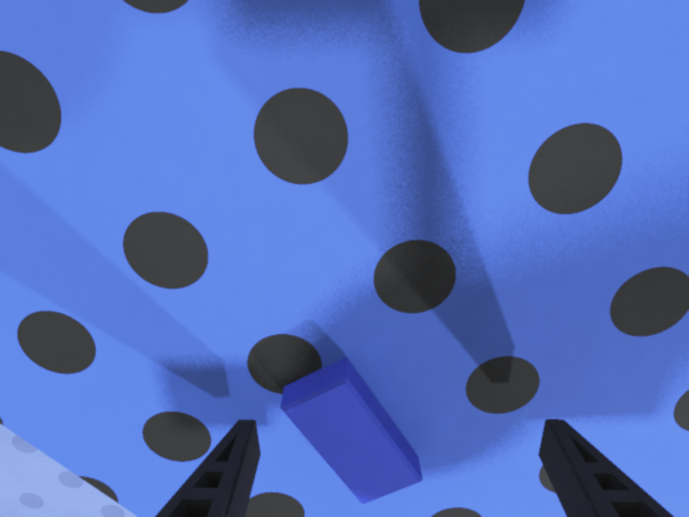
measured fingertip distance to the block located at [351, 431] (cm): 1.5
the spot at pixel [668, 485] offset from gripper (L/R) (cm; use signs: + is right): 10.4
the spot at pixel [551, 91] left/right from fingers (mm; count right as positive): 33
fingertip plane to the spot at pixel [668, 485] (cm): 1.6
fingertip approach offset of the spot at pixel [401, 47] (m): 0.012
